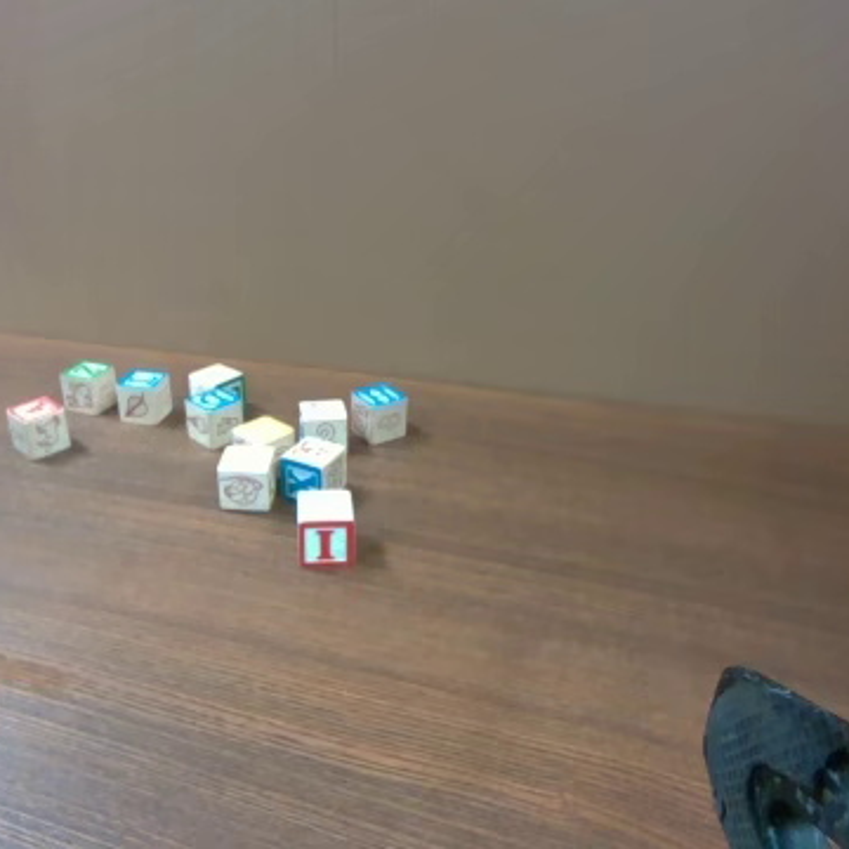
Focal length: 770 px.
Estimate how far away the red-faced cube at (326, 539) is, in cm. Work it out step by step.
Actual span ≈ 4.1 cm
Edge pixels: (326, 491), (326, 567)
Span in the image = 567 - 491 = 76 px
Distance from the camera = focal length × actual span / span in the image = 770 × 4.1 / 76 = 41.5 cm
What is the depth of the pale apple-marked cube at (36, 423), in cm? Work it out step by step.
Actual span ≈ 4.0 cm
Edge pixels: (29, 401), (48, 457)
Span in the image = √((48 - 29)² + (457 - 401)²) = 59 px
Distance from the camera = focal length × actual span / span in the image = 770 × 4.0 / 59 = 52.2 cm
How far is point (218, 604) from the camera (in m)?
0.385
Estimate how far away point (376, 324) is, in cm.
63.5
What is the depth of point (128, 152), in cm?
63.2
